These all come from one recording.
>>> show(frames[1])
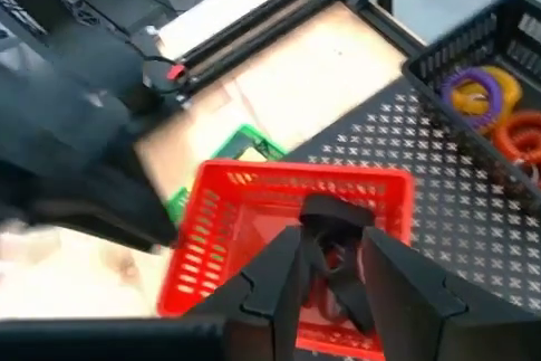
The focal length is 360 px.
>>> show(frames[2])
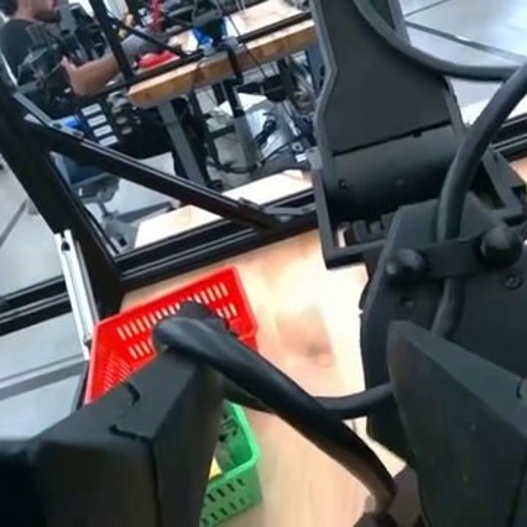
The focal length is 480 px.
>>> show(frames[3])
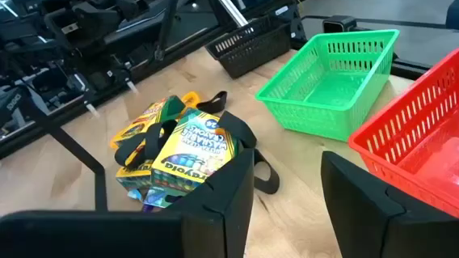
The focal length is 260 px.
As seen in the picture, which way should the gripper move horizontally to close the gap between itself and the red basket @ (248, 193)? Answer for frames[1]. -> left
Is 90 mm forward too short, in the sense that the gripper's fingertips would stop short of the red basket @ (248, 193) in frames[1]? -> yes
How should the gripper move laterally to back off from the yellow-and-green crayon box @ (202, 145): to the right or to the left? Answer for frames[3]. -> right
